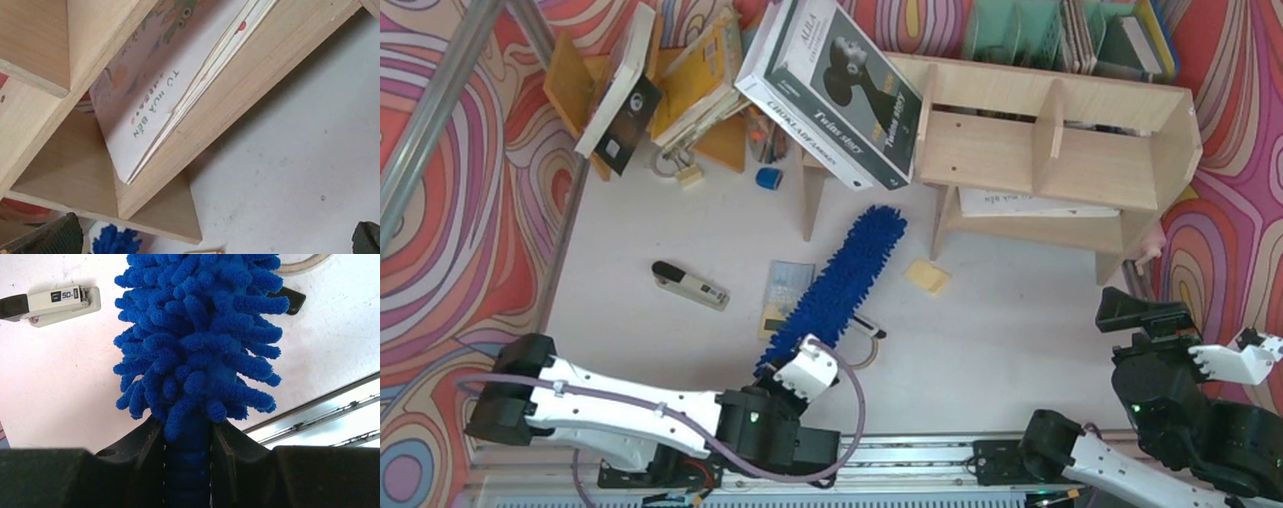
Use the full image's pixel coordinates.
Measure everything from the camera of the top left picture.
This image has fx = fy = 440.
Does the spiral-bound notebook at pixel [191, 42] appear on the left or right relative to the tool tip?
Answer: Left
How far from the camera would you say the spiral-bound notebook at pixel [191, 42] is?
Answer: 41.8 centimetres
